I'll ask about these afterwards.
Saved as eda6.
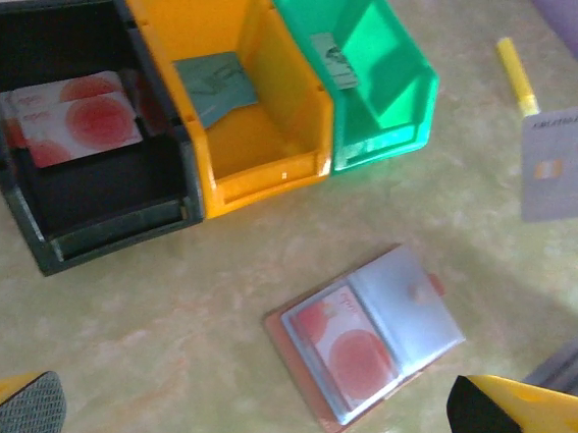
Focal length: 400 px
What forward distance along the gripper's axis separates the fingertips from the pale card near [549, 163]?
Something like 12.1 centimeters.
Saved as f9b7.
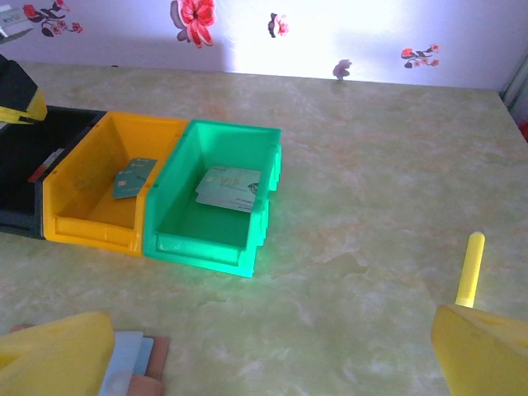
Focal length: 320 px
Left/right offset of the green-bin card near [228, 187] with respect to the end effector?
Close to 5.2 centimeters to the left.
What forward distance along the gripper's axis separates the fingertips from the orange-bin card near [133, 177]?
Roughly 35.0 centimeters ahead of the tips.
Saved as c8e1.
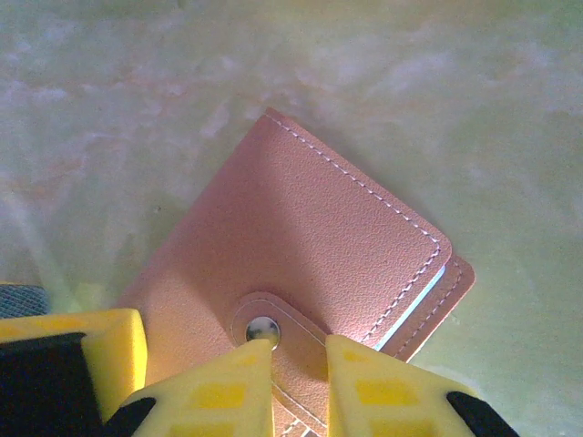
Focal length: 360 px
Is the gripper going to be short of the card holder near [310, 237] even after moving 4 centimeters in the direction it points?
no
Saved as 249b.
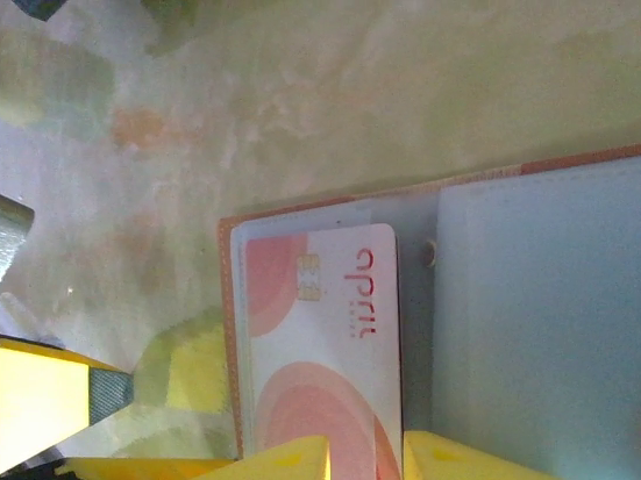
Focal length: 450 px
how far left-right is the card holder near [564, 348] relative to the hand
From here, 3.4 centimeters to the right.
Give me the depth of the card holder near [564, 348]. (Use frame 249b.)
About 7.7 centimeters from the camera.
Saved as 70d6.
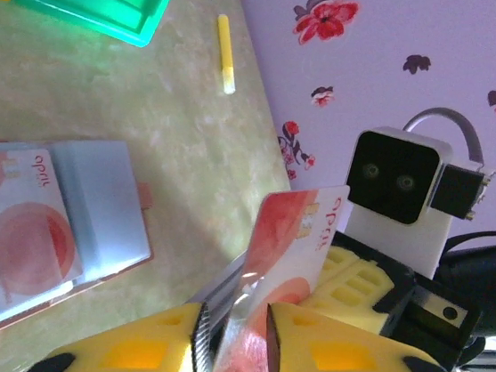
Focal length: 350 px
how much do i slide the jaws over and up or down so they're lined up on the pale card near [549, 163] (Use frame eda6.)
It needs 14.1 centimeters to the right and 1.3 centimeters up.
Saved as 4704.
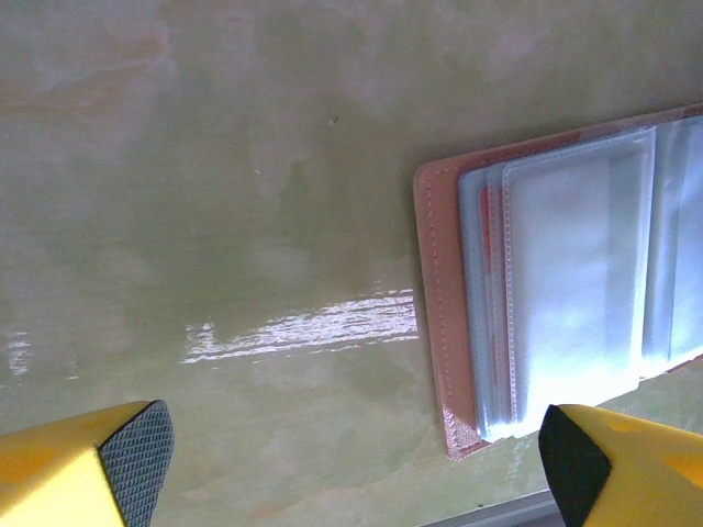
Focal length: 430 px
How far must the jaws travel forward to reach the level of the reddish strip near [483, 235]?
The reddish strip near [483, 235] is 4.6 centimeters ahead.
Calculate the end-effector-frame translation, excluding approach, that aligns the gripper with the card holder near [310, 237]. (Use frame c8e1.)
It needs 0.3 centimeters to the right and 2.6 centimeters up.
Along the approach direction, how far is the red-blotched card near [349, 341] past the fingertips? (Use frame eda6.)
Something like 17.7 centimeters.
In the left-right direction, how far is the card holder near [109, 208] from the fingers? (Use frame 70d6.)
Looks like 9.4 centimeters to the left.
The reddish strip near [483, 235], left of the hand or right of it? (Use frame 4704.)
Right, judging by the image.
